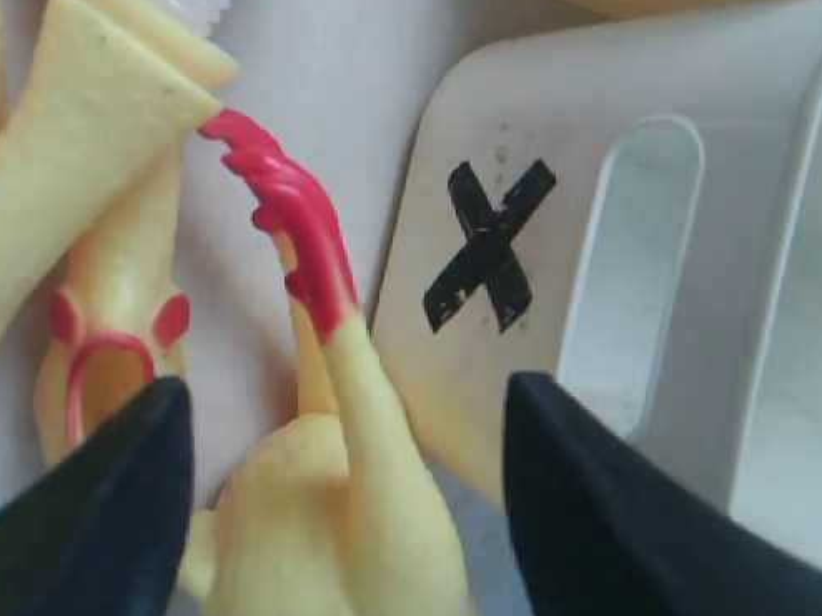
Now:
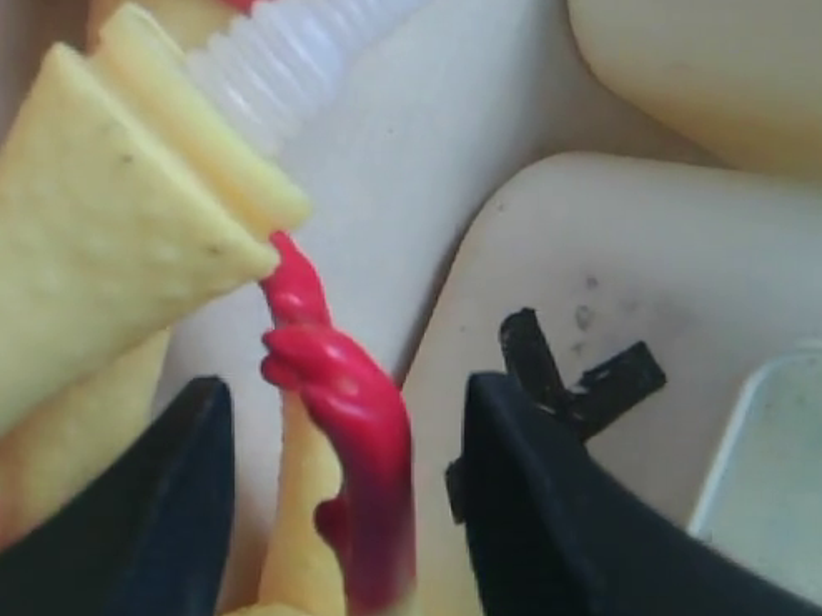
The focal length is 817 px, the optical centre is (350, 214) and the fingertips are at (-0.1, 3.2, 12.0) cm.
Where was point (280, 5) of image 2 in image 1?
out of view
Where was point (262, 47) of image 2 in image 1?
out of view
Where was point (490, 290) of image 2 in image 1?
[437, 158]
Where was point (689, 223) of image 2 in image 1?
[567, 65]
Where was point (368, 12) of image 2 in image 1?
out of view
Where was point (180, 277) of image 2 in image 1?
[153, 111]
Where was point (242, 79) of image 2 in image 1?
out of view
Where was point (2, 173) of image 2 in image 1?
[37, 66]
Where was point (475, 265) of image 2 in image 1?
[427, 144]
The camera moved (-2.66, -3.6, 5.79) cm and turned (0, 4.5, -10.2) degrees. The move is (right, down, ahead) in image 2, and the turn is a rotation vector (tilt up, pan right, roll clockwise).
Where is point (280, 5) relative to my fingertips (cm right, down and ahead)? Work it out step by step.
Same point in image 1: out of view, so can't triangulate
Depth by eye ≈ 11.0 cm
Right of the camera = (x - centre x) · depth / focal length = (280 - 350) · 11.0 / 817 = -0.9 cm
Down from the camera = (y - centre y) · depth / focal length = (5 - 214) · 11.0 / 817 = -2.8 cm
Offset = (right, down, depth) - fingertips = (-0.9, -2.8, 11.0) - (-0.1, 3.2, 12.0) = (-0.8, -6.0, -1.0) cm
Would the fingertips close on that exact spot? no
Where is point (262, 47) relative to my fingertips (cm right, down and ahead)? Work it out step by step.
Same point in image 1: out of view, so can't triangulate
Depth by eye ≈ 10.8 cm
Right of the camera = (x - centre x) · depth / focal length = (262 - 350) · 10.8 / 817 = -1.2 cm
Down from the camera = (y - centre y) · depth / focal length = (47 - 214) · 10.8 / 817 = -2.2 cm
Offset = (right, down, depth) - fingertips = (-1.2, -2.2, 10.8) - (-0.1, 3.2, 12.0) = (-1.1, -5.4, -1.2) cm
Would the fingertips close on that exact spot? no
